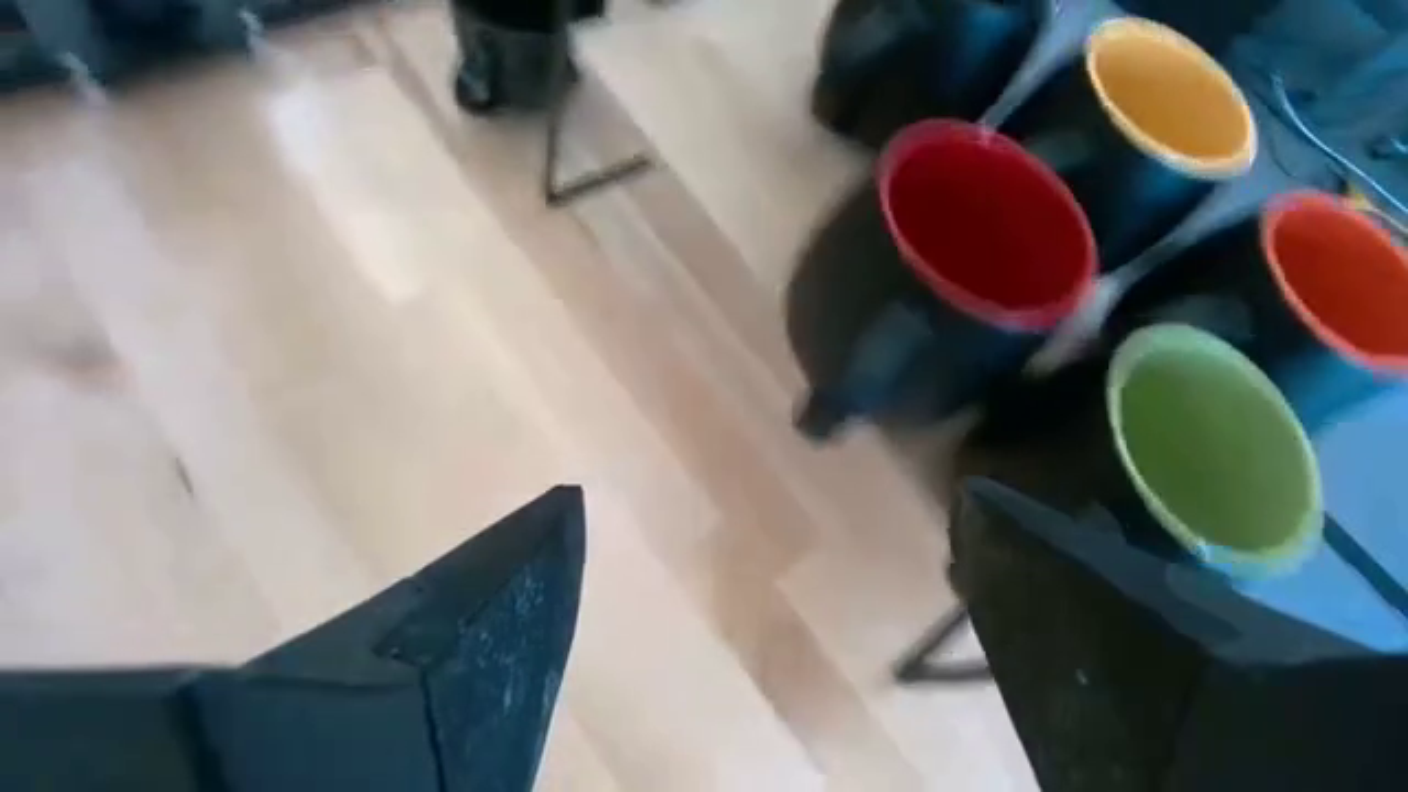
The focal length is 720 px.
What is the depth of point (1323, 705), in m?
0.050
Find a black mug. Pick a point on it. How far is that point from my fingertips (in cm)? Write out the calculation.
Where the fingertips would meet: at (773, 519), depth ≈ 10.9 cm
Black mug: at (920, 56), depth ≈ 33.6 cm
Ahead = object depth − fingertip depth = 33.6 − 10.9 = 22.7 cm
Right of the fingertips ≈ 9.2 cm
Down from the fingertips ≈ -18.0 cm
Distance = √(ahead² + right² + down²) = √(22.7² + 9.2² + (-18.0)²) = 30.4 cm
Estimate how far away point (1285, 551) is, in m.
0.227
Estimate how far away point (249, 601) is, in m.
0.369
